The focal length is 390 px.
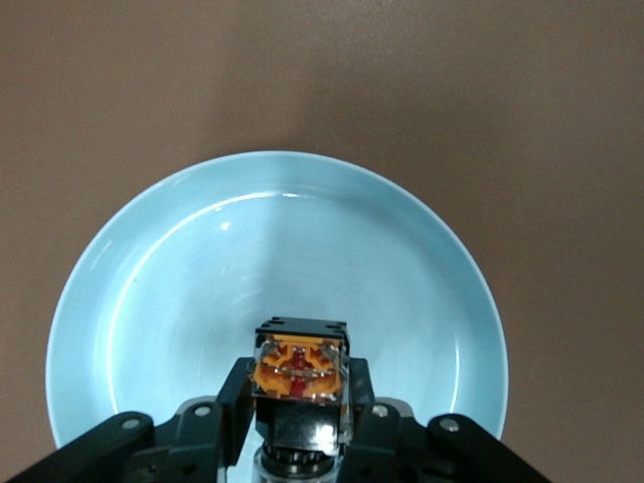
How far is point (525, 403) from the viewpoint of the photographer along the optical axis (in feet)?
0.59

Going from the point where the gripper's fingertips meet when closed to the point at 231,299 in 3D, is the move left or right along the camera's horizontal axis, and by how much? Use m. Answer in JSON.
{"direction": "left", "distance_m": 0.030}

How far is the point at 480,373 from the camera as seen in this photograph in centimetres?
16.5

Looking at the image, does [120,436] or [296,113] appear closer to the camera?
[120,436]

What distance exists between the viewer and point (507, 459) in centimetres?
9.5

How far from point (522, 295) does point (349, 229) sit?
0.09 m

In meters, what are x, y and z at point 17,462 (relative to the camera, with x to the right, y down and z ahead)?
(-0.143, 0.101, 0.181)

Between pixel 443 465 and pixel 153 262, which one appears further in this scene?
pixel 153 262

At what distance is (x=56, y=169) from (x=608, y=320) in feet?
0.85

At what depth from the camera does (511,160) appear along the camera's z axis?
0.571 ft

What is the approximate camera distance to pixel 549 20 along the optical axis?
171 mm

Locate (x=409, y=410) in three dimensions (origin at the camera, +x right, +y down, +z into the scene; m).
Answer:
(0.029, 0.058, 0.136)

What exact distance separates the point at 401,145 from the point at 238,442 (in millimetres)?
135

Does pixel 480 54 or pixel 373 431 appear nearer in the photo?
pixel 373 431

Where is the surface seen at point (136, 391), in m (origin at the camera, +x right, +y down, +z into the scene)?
(-0.084, 0.065, 0.171)

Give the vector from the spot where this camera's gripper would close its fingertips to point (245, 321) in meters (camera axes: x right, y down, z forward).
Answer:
(-0.025, -0.029, 0.007)

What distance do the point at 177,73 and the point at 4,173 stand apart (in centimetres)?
9.0

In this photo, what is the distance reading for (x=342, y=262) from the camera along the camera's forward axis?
0.17m

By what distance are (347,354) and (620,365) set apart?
0.430ft

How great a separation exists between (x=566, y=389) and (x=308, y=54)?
0.19 m

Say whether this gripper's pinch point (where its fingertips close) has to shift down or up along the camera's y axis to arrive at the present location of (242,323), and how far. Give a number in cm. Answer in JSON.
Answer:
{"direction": "up", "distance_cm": 2.8}

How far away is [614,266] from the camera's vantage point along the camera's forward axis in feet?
0.58

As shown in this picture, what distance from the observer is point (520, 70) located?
17.2 cm

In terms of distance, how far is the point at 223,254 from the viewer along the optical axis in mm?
168

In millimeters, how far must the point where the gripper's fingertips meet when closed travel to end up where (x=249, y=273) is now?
55
